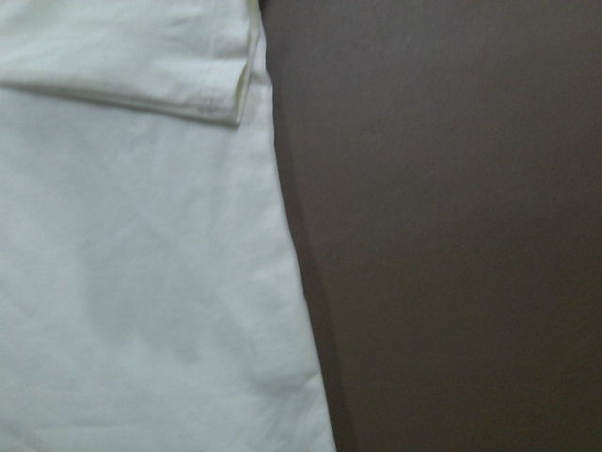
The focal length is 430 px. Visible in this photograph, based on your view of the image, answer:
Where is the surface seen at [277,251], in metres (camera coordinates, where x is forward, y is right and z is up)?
(0.217, -0.013, -0.014)

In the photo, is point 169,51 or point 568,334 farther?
point 169,51

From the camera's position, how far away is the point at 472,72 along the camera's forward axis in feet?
0.703

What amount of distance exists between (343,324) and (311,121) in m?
0.103

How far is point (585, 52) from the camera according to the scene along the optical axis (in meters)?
0.210

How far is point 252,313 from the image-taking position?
8.50 inches

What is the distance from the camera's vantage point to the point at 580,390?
202 millimetres

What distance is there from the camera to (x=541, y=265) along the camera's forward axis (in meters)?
0.206

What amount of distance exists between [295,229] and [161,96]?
0.320 ft

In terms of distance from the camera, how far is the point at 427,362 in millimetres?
209

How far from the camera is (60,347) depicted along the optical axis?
22.4 cm

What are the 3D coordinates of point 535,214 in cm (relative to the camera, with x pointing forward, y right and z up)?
(20.8, 11.2, 0.5)

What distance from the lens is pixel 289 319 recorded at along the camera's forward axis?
21.4 cm

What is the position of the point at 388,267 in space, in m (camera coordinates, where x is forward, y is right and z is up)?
(0.213, 0.042, -0.021)

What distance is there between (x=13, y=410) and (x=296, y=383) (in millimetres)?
149

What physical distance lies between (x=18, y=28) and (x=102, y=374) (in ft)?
0.615

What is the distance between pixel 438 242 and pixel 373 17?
0.118 m

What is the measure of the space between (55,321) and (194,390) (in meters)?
0.082

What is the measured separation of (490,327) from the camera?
0.207m
